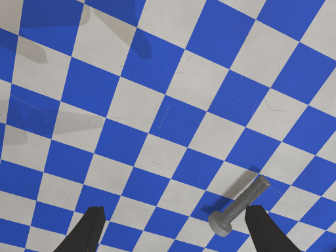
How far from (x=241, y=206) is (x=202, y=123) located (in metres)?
0.112

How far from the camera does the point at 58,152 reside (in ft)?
0.846

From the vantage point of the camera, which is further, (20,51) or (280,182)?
(280,182)

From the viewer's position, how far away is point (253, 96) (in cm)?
23.4

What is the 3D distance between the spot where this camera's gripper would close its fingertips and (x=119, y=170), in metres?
0.157

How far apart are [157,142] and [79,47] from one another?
0.122 m

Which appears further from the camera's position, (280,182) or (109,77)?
(280,182)

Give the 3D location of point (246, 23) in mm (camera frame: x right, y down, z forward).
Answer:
(70, -92, 205)

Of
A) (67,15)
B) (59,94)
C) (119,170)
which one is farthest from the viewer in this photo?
(119,170)

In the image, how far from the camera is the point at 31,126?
0.798 feet

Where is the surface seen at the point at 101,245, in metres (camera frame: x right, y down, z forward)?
(-0.095, 0.170, 0.325)

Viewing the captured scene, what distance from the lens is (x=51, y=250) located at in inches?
12.86

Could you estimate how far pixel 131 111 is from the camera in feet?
0.782

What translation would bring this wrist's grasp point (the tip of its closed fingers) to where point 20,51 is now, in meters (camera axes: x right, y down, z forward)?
(-0.139, -0.116, 0.085)

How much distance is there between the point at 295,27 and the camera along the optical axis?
20.7 cm

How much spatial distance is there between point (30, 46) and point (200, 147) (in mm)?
195

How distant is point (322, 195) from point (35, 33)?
0.371m

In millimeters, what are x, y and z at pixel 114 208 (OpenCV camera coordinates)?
(-69, 106, 295)

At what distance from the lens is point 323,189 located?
0.948 ft

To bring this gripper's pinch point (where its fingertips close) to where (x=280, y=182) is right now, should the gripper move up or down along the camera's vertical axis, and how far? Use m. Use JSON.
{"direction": "down", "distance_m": 0.022}

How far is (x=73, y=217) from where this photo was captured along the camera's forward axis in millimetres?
301

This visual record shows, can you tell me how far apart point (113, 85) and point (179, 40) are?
0.076 metres

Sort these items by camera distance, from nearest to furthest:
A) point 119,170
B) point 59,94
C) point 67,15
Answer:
1. point 67,15
2. point 59,94
3. point 119,170

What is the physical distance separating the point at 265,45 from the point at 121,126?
163 millimetres

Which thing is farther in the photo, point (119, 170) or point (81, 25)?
point (119, 170)

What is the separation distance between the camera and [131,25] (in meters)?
0.203
